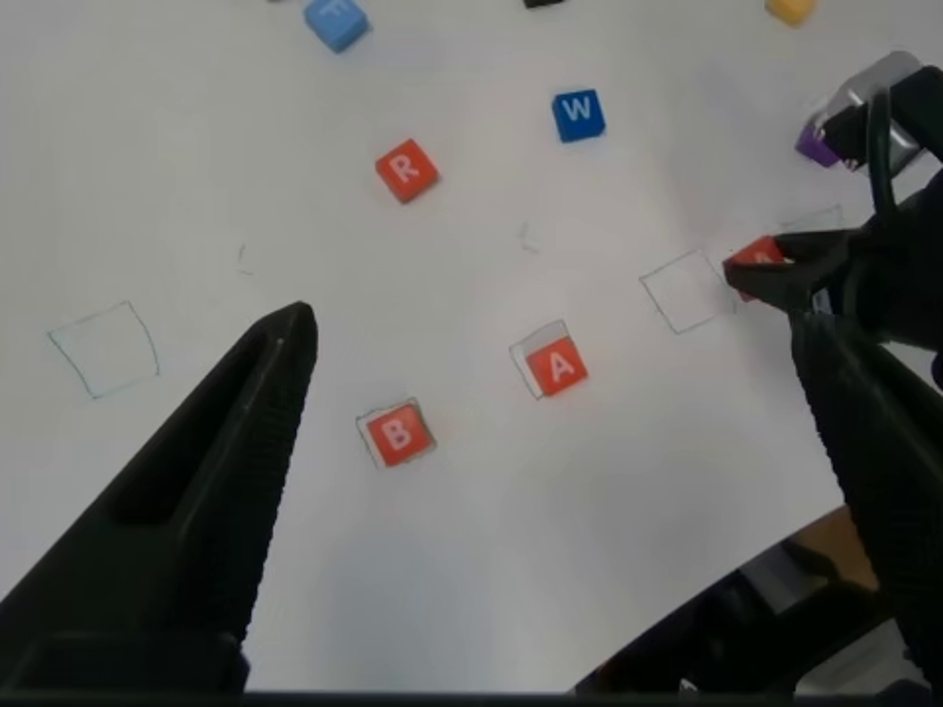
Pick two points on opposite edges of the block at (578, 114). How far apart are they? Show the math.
Real size ≈ 3.2 cm
Opposite edges: (573, 93), (585, 139)
Apparent size = √((585 − 573)² + (139 − 93)²) = 48 px
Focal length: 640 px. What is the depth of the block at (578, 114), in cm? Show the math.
Distance = focal length × real size / apparent size = 640 × 3.2 / 48 = 42.7 cm
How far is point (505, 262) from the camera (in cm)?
43.3
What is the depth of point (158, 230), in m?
0.399
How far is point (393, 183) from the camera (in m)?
0.413
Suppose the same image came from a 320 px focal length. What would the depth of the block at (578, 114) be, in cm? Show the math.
Distance = focal length × real size / apparent size = 320 × 3.2 / 48 = 21.3 cm
